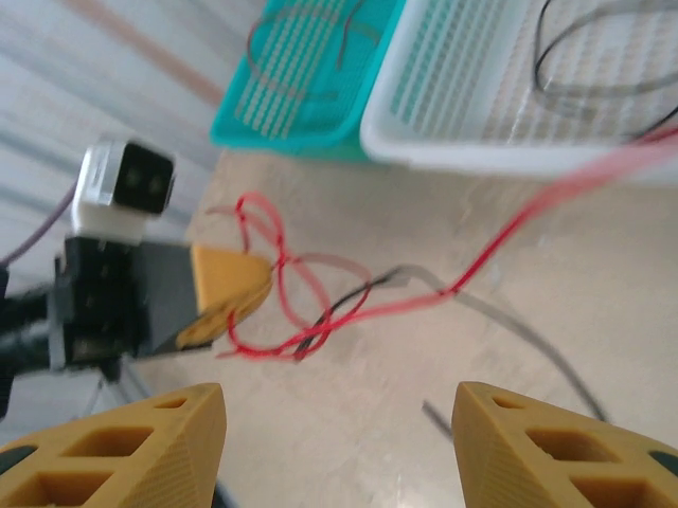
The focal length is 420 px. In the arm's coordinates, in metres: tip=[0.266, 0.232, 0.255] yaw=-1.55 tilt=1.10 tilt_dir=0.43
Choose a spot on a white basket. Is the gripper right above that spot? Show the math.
White basket: pixel (452, 106)
Going straight down, the gripper lands at: (580, 448)
Gap right in the image ≈ -0.027 m
Gap up in the image ≈ 0.278 m
Image right, in the arm's axes = (cos(yaw), sin(yaw)) = (cos(-1.55), sin(-1.55)) = (0.021, -1.000)
Image up, in the arm's axes = (-sin(yaw), cos(yaw)) = (1.000, 0.021)
Move = gap right · image right + gap up · image up = -0.027 · (0.021, -1.000) + 0.278 · (1.000, 0.021) = (0.277, 0.033) m
New position = tip + move = (0.266, 0.232) + (0.277, 0.033) = (0.543, 0.265) m
Distance to move = √(0.277² + 0.033²) = 0.279 m
Lined up (within 0.02 m)? 0.279 ≥ 0.02, so no
